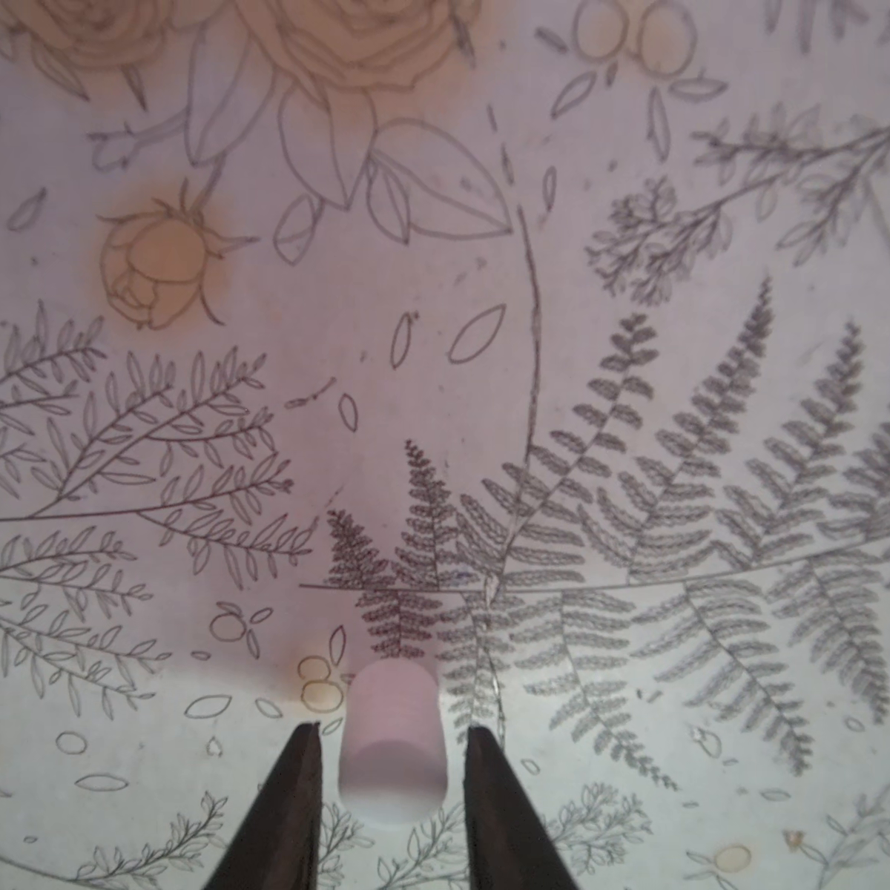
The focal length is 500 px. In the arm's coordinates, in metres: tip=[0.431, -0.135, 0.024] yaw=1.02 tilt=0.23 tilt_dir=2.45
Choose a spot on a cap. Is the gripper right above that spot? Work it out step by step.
Cap: at (390, 759)
Spot straight below the gripper: (407, 744)
Gap right in the image ≈ -0.004 m
Gap up in the image ≈ 0.005 m (measured parallel to the ground, though from here the point appears below the landing spot)
Image right, in the arm's axes = (cos(yaw), sin(yaw)) = (cos(1.02), sin(1.02)) = (0.523, 0.852)
Image up, in the arm's axes = (-sin(yaw), cos(yaw)) = (-0.852, 0.523)
Move = gap right · image right + gap up · image up = -0.004 · (0.523, 0.852) + 0.005 · (-0.852, 0.523) = (-0.006, -0.001) m
New position = tip + move = (0.431, -0.135) + (-0.006, -0.001) = (0.425, -0.136) m
Distance to move = √((-0.006)² + (-0.001)²) = 0.006 m
Lined up (within 0.02 m)? 0.006 < 0.02, so yes
